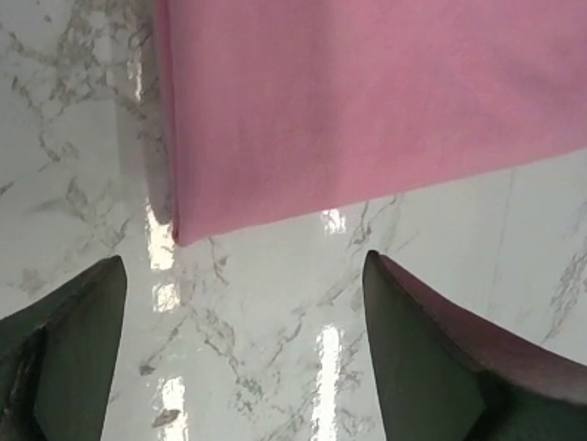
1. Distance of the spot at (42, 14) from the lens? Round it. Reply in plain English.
The camera sees the spot at (42, 14) at a depth of 0.15 m.
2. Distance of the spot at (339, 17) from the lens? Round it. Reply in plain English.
The camera sees the spot at (339, 17) at a depth of 0.18 m.
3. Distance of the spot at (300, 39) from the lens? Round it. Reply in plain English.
The camera sees the spot at (300, 39) at a depth of 0.17 m.
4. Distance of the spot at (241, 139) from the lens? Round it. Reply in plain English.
The camera sees the spot at (241, 139) at a depth of 0.17 m.
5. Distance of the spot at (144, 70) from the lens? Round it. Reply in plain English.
The camera sees the spot at (144, 70) at a depth of 0.17 m.
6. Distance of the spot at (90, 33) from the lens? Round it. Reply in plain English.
The camera sees the spot at (90, 33) at a depth of 0.16 m.
